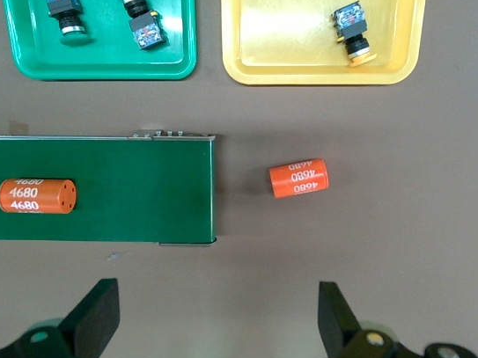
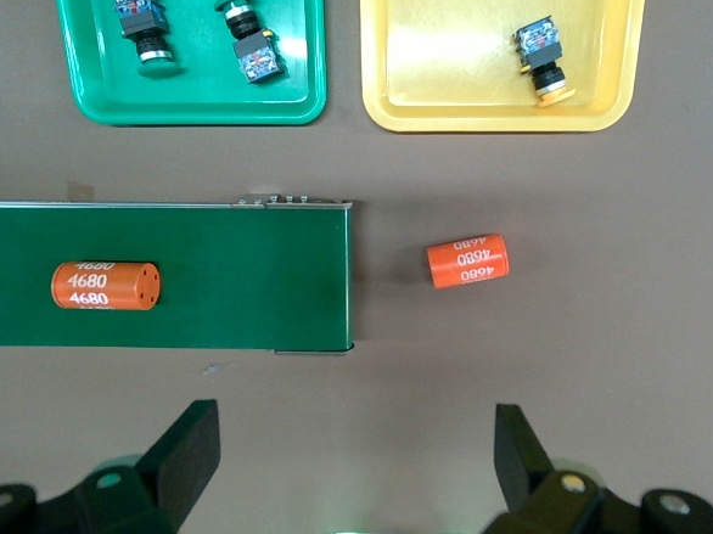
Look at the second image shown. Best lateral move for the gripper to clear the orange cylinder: right.
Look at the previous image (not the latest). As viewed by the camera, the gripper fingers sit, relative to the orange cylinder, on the right.
